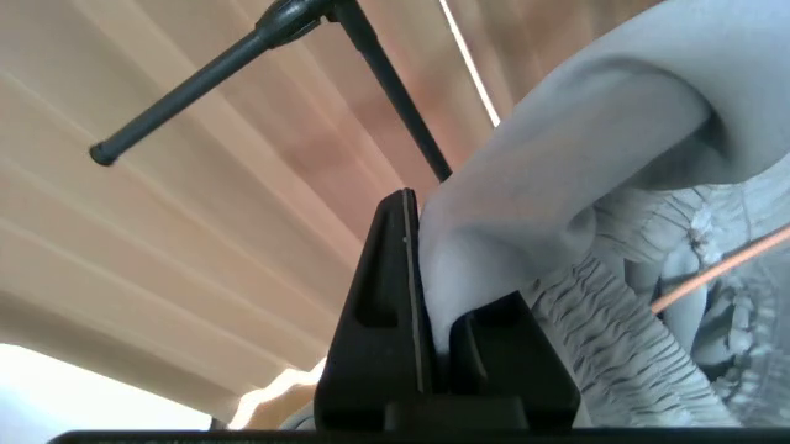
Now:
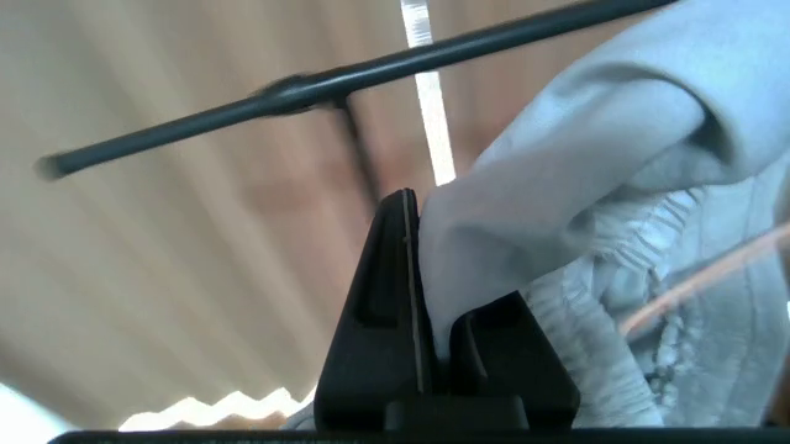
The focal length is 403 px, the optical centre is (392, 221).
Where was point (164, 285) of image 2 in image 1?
[239, 263]
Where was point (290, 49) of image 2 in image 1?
out of view
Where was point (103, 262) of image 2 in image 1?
[180, 253]
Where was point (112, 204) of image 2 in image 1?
[170, 196]
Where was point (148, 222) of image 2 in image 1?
[206, 206]
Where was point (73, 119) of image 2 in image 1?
[111, 123]
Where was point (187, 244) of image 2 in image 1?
[246, 219]
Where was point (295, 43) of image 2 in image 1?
out of view
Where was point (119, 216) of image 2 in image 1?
[179, 207]
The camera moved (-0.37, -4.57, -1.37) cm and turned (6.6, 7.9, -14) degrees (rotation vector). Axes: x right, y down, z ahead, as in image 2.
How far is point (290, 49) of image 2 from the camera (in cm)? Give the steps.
Same point in image 1: out of view, so can't triangulate
Depth by eye ≈ 54.6 cm
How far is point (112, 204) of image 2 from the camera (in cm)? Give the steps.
Same point in image 1: (170, 196)
Lens distortion: small
With the camera's turn undone = (170, 196) rotated by (-6.6, -7.9, 14) degrees = (102, 177)
Disparity in y = 177 − 204 = -27 px
Pixels from centre = 177 − 221 = -44 px
Depth = (focal length × move down − pixels from centre × move ahead) / disparity = (403 × (-4.57) − (-44) × (-1.37)) / (-27) = (-1841.71 − 60.28) / (-27) = -1901.99 / (-27) = 70.4 cm
